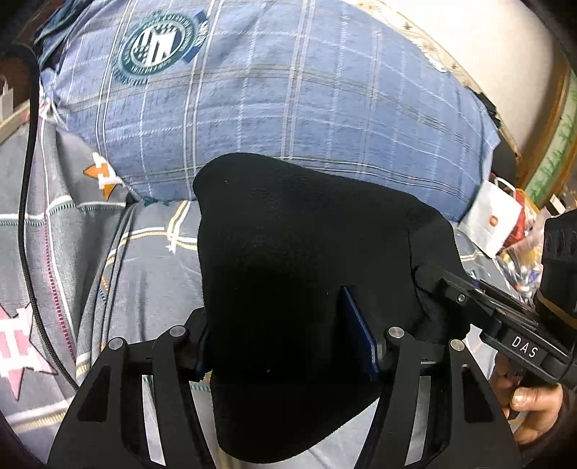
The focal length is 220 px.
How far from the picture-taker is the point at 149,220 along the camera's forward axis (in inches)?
11.79

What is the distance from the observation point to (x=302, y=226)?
0.357ft

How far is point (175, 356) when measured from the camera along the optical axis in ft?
0.198

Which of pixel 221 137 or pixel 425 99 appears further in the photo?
pixel 425 99

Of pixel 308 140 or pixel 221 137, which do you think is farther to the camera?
pixel 308 140

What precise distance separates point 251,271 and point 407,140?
485 millimetres

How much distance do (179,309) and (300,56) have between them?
40.9 centimetres

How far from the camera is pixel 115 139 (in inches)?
9.74

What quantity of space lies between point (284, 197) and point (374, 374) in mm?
89

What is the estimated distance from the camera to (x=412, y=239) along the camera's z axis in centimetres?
14.4

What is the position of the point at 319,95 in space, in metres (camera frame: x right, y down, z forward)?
(0.058, -0.241, 0.321)

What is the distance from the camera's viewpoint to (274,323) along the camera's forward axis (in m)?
0.090

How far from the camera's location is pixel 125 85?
0.702 ft

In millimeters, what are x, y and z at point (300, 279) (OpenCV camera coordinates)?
(7, 20, 101)

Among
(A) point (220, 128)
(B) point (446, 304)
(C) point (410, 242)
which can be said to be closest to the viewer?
(B) point (446, 304)

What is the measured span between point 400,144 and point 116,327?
577 millimetres

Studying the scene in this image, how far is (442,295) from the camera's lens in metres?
0.117

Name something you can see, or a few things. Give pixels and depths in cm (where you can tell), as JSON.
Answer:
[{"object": "grey patterned bedsheet", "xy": [72, 245]}, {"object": "black cable", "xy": [22, 223]}, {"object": "big blue plaid pillow", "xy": [273, 94], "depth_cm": 30.1}, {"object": "black pants", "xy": [307, 260], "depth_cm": 10.5}, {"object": "white paper bag", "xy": [490, 220]}]
